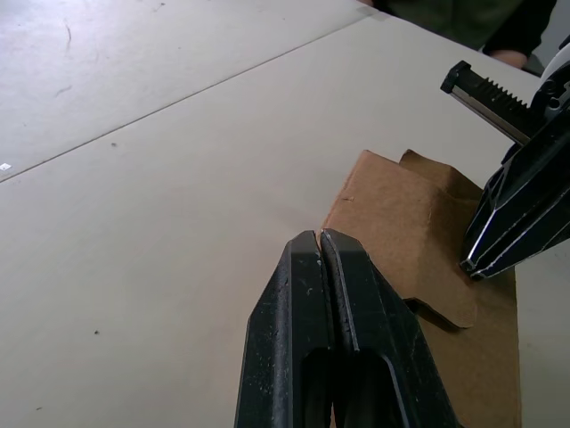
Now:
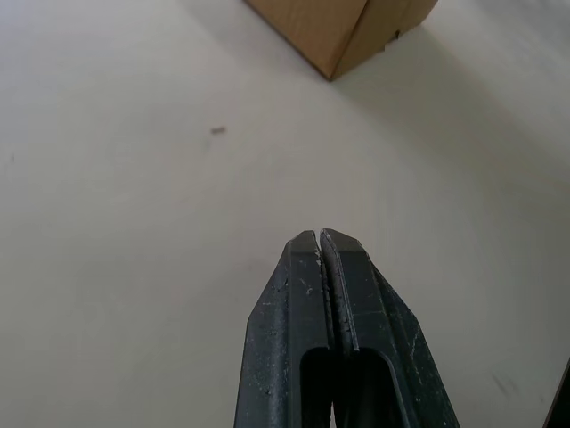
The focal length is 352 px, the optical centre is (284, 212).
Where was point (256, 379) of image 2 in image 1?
on the gripper
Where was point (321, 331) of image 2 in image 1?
on the gripper
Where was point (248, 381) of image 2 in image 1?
on the gripper
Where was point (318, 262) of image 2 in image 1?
on the gripper
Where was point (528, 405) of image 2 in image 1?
out of view
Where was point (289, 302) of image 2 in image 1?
on the gripper
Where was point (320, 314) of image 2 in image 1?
on the gripper
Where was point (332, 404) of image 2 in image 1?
on the gripper
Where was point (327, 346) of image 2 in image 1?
on the gripper
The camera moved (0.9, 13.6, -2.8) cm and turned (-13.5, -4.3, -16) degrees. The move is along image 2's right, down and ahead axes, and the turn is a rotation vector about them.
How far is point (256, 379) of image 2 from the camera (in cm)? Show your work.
Match in image 1: it moves with the camera, so can't triangulate
Depth by eye ≈ 5.6 cm
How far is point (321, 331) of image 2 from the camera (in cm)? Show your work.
Match in image 1: it moves with the camera, so can't triangulate
Depth by eye ≈ 6.0 cm
